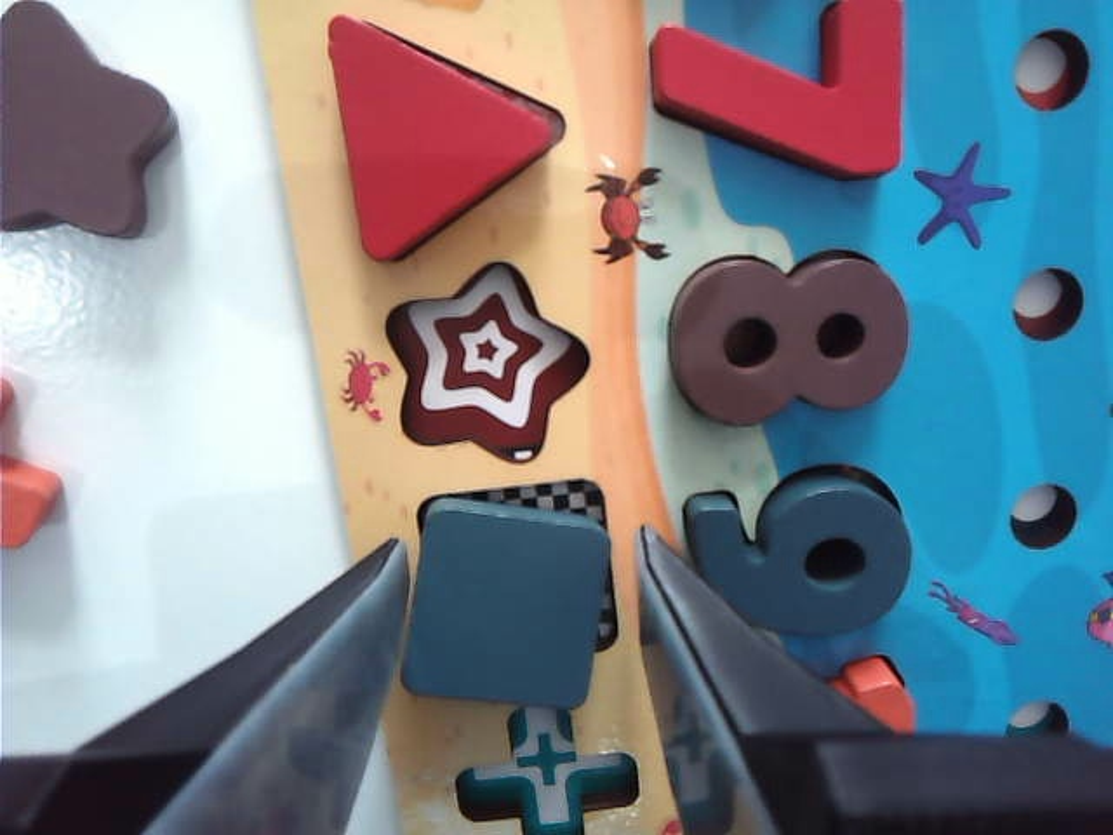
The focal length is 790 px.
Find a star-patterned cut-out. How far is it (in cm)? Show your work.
Pixel: (493, 400)
Edges: (402, 412), (569, 334)
Size in pixels = √((569 - 402)² + (412 - 334)²) = 184 px
Physical size ≈ 3.4 cm
Distance = focal length · physical size / size in pixels = 790 · 3.4 / 184 = 14.6 cm
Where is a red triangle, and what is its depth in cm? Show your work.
Pixel: (439, 134)
Edges: (367, 249), (453, 64)
Size in pixels = √((453 - 367)² + (249 - 64)²) = 204 px
Physical size ≈ 3.2 cm
Distance = focal length · physical size / size in pixels = 790 · 3.2 / 204 = 12.4 cm
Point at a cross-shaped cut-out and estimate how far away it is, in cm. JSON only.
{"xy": [550, 783], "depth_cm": 16.4}
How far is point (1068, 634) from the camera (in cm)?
15.6
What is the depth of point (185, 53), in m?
0.13
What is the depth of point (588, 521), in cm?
13.8
